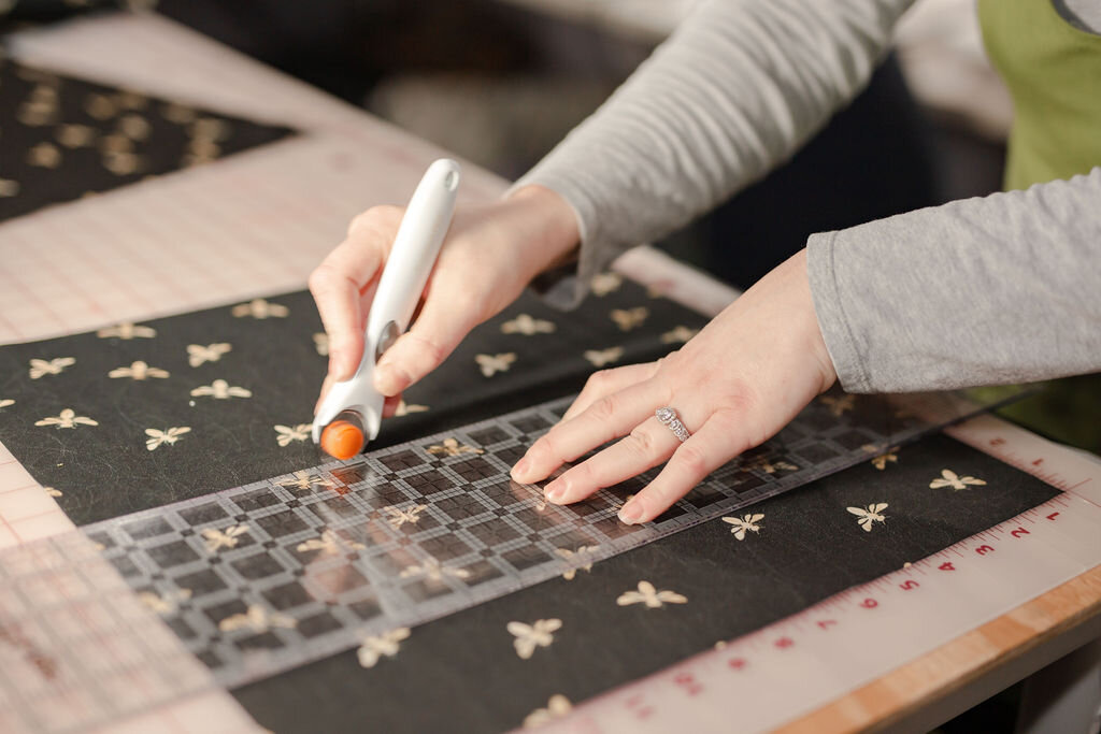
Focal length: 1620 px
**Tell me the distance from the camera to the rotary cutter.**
33.2 inches.

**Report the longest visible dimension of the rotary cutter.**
6.5 inches.

